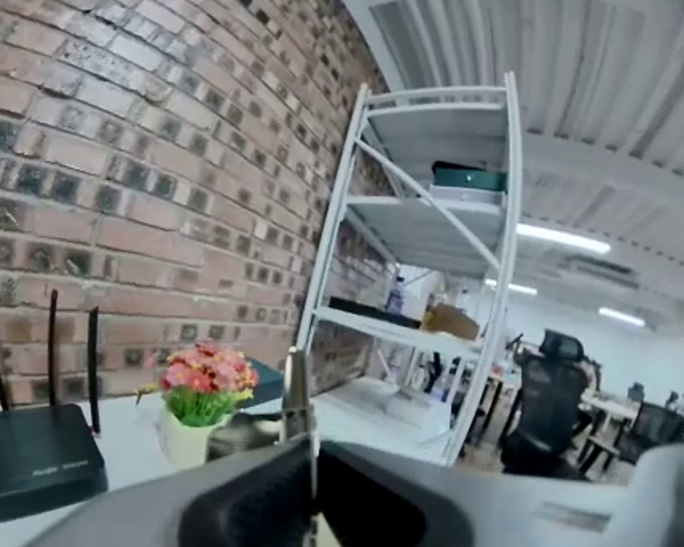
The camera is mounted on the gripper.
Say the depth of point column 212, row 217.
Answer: Around 50.9 cm.
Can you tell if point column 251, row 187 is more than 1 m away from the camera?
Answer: No.
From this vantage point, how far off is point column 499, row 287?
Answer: Around 58.8 cm.
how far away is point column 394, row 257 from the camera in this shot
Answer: Around 152.0 cm.
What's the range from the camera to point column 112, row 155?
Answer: Around 30.4 cm.
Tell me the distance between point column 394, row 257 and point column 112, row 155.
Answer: Around 141.5 cm.
